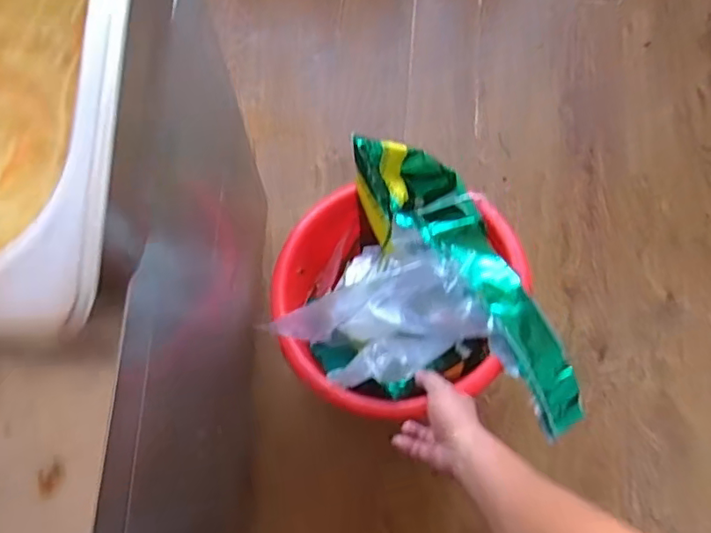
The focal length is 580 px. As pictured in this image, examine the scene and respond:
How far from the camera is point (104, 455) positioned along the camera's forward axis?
0.953ft

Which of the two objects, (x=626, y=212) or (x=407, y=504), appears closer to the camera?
(x=407, y=504)

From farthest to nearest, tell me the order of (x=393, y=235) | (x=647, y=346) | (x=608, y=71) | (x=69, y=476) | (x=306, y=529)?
(x=608, y=71), (x=647, y=346), (x=306, y=529), (x=393, y=235), (x=69, y=476)

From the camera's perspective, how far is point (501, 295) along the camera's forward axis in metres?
0.734

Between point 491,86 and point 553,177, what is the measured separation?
227 millimetres

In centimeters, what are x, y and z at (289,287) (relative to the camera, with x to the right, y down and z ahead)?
(-10.1, 3.2, 87.7)

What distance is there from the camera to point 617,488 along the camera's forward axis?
1056 mm

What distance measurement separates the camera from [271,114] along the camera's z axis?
118.2 centimetres

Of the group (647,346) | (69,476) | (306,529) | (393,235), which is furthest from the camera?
(647,346)

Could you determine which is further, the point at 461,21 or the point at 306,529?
the point at 461,21

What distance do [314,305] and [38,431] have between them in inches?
18.06

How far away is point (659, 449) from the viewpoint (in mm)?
1080

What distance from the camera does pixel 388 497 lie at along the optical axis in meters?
1.020

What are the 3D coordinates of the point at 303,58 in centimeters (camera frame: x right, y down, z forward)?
(-11.1, -43.8, 120.6)

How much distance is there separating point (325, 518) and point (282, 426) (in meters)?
0.175

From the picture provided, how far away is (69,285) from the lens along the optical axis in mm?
169

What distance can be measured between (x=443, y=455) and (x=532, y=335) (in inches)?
8.19

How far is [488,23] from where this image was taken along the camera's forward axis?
4.052 ft

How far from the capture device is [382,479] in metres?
1.020

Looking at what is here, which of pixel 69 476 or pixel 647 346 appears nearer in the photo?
pixel 69 476

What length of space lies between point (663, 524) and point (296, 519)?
2.112 ft

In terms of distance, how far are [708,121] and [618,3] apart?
311 millimetres

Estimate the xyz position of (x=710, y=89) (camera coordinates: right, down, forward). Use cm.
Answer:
(72.7, -36.5, 123.8)
